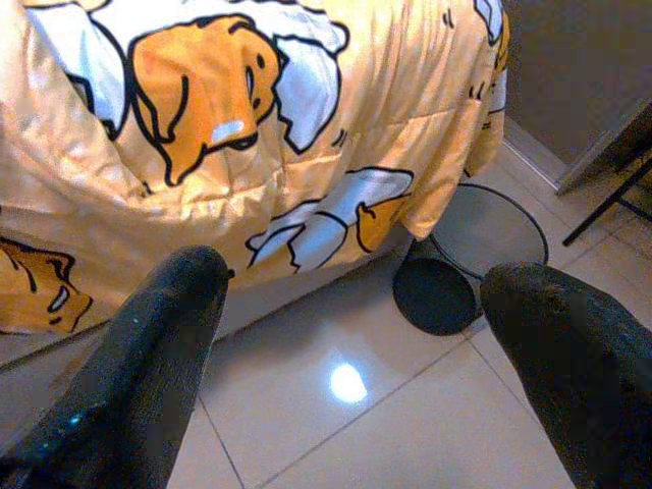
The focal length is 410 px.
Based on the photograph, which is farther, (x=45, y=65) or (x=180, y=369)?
(x=45, y=65)

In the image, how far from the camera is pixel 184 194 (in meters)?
0.373

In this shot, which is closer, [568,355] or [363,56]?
[568,355]

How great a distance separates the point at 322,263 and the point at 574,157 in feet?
3.234

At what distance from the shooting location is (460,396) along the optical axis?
858 millimetres

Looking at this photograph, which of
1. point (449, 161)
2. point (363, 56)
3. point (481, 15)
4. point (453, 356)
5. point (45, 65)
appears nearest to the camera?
point (45, 65)

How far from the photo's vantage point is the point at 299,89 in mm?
410

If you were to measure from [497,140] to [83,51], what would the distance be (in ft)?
2.373

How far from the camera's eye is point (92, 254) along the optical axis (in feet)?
1.270

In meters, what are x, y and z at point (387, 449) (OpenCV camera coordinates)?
(0.119, 0.399, 0.780)

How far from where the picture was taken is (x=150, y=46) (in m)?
0.331

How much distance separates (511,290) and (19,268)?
377 millimetres

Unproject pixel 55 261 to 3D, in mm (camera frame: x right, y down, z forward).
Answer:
(-242, 20, 370)

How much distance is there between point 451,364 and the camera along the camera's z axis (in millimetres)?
893

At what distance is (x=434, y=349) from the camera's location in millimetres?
903

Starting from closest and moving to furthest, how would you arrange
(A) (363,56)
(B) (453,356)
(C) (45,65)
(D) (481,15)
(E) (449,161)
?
(C) (45,65) → (A) (363,56) → (D) (481,15) → (E) (449,161) → (B) (453,356)

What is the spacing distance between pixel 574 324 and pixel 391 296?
35.22 inches

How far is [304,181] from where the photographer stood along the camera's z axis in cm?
47.4

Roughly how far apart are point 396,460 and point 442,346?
0.258 metres

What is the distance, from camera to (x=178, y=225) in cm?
36.6

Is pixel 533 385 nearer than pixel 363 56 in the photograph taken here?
Yes

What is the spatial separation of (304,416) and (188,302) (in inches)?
30.51

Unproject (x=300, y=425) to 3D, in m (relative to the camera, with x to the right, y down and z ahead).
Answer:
(-0.047, 0.350, 0.774)
